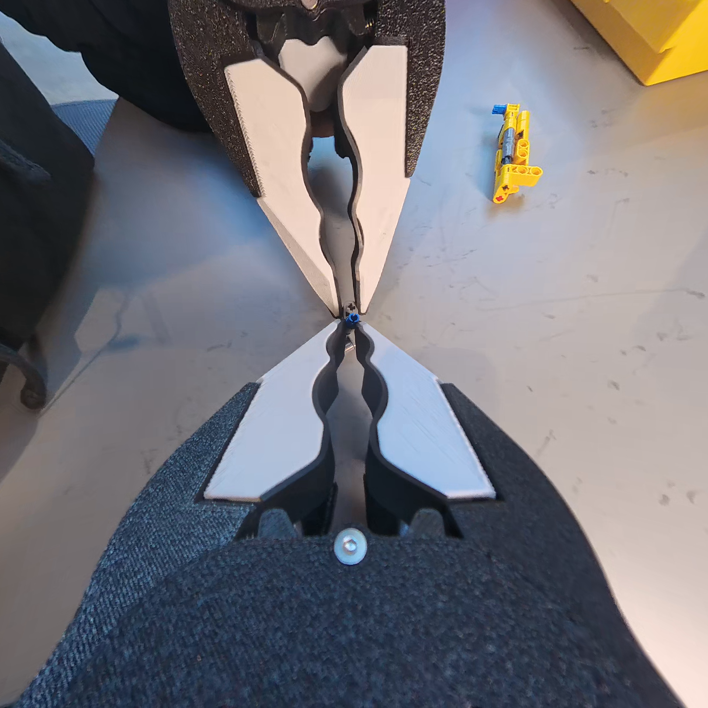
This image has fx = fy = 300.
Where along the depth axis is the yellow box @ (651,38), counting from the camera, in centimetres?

19 centimetres

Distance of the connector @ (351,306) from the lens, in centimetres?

16 centimetres

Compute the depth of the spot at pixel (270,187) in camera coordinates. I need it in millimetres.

120 millimetres

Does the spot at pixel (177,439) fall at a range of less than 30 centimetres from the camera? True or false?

true

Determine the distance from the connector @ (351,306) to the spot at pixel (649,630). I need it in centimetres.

19 centimetres

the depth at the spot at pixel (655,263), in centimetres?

17 centimetres

